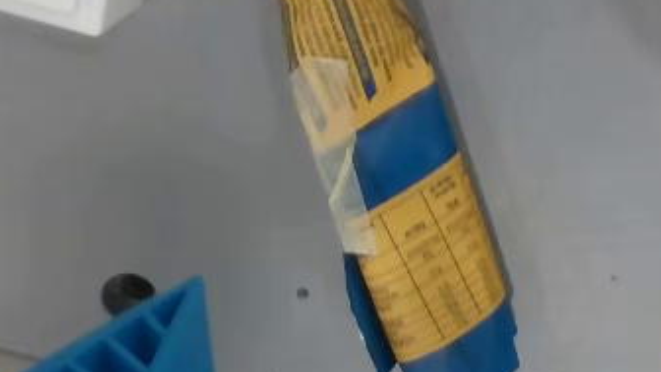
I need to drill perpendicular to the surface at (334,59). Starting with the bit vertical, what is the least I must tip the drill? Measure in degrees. 26 deg
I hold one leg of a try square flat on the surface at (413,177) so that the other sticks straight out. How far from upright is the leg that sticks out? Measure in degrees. 27 deg
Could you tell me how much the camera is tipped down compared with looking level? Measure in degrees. 68 deg
